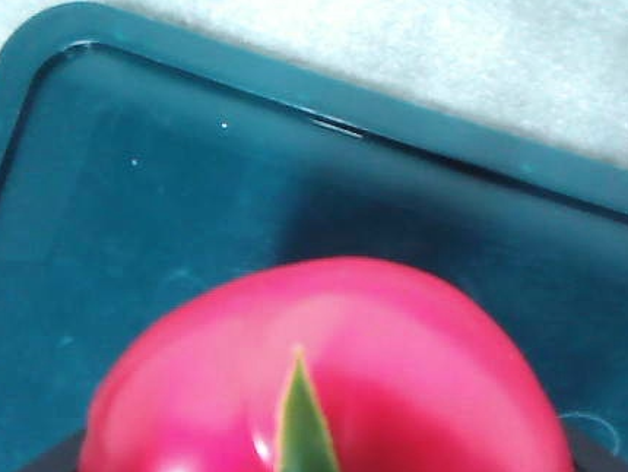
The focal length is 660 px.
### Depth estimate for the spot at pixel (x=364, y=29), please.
About 6.6 inches

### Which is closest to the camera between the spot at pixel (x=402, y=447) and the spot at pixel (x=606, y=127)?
The spot at pixel (x=402, y=447)

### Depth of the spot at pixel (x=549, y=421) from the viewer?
About 3.2 inches

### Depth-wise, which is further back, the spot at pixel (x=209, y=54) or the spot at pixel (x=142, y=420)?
The spot at pixel (x=209, y=54)

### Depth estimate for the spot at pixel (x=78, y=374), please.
About 6.6 inches

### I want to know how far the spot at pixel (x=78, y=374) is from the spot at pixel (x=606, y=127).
About 5.6 inches

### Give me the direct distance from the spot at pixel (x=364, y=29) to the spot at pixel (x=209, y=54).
About 1.6 inches

